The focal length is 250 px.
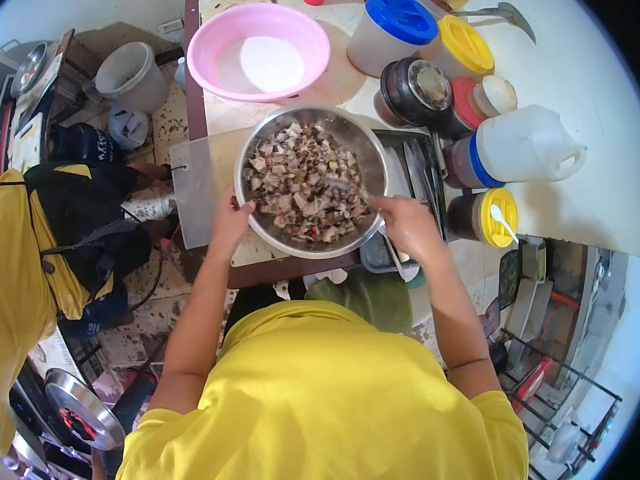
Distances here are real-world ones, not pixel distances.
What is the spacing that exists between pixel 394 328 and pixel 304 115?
0.500 metres

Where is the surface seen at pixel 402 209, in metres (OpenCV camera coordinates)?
(0.115, -0.042, 0.327)

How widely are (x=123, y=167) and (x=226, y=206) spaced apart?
1.331ft

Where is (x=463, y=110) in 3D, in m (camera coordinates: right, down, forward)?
(0.345, -0.302, 0.449)

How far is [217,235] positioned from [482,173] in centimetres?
56.5

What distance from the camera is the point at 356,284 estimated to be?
634mm

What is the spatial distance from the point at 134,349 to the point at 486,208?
182.8cm

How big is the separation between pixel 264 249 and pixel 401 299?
1.108ft

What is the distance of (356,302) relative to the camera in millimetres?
565

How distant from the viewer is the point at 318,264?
537 mm

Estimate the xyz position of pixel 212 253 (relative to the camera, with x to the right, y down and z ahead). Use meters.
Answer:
(-0.156, 0.020, 0.337)

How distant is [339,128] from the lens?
0.522 meters

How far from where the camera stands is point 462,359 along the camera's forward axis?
29.7 cm

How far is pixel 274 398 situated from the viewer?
0.521 feet

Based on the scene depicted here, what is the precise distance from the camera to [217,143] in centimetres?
48.1

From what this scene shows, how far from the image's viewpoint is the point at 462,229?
0.644 meters

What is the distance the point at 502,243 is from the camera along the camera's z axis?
486mm
